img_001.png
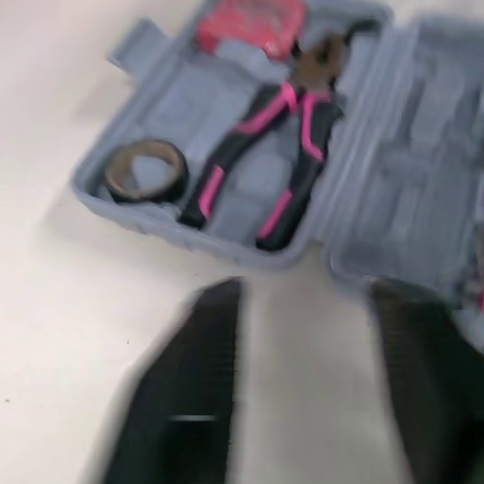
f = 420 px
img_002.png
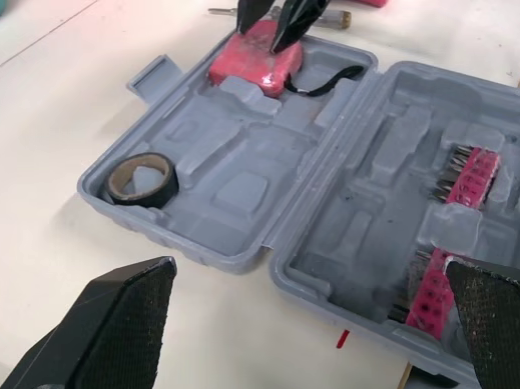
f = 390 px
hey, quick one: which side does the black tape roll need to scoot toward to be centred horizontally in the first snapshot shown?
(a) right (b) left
(a)
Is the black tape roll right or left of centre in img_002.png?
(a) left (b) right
(a)
